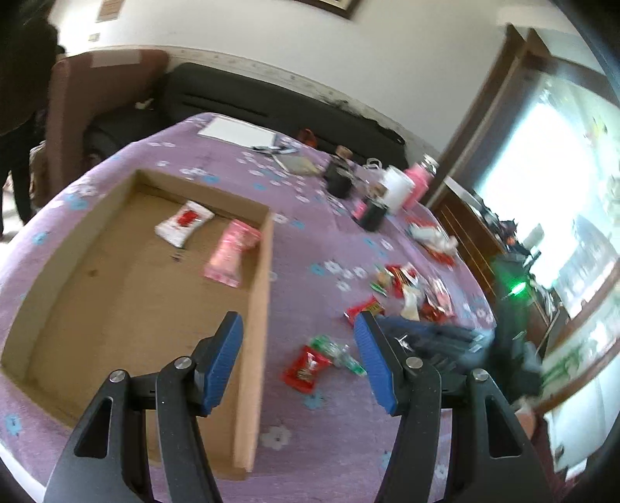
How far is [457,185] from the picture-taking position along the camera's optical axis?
1.197 meters

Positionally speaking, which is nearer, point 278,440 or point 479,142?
point 278,440

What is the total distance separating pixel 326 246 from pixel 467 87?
2.072 metres

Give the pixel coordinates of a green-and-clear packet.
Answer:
[336, 350]

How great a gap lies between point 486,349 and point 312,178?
0.498 metres

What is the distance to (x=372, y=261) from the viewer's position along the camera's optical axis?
389mm

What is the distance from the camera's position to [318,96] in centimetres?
141.9

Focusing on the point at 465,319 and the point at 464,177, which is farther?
the point at 464,177

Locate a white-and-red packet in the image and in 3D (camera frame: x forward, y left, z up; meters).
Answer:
(183, 221), at (0.254, 0.133, 0.037)

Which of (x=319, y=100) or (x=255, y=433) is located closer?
(x=255, y=433)

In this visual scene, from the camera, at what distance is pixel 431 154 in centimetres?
165.0

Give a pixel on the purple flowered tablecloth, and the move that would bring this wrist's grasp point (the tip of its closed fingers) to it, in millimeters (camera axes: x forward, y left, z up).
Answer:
(310, 239), offset (228, -18, 57)

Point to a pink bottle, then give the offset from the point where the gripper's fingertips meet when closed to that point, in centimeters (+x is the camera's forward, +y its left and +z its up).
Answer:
(419, 179), offset (47.3, -35.0, 24.9)

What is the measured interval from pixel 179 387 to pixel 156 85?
1855 millimetres

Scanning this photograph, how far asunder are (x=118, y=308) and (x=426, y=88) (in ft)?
6.797

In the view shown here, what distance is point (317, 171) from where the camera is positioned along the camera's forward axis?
0.559 m

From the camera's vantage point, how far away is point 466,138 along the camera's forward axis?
1268 millimetres

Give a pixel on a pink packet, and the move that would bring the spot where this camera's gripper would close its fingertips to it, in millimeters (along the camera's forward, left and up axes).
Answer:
[231,254], offset (118, 71, 34)

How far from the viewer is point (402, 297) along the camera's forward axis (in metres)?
0.349

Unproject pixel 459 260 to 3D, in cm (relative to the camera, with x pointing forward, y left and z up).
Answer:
(54.0, -43.6, -1.9)

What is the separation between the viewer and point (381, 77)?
129.7 cm

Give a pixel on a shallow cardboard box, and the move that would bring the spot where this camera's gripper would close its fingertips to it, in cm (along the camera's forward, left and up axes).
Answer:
[260, 294], offset (9.4, 3.6, -0.4)

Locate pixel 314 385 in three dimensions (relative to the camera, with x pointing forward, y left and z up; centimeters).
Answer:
(19.8, -1.5, -12.2)
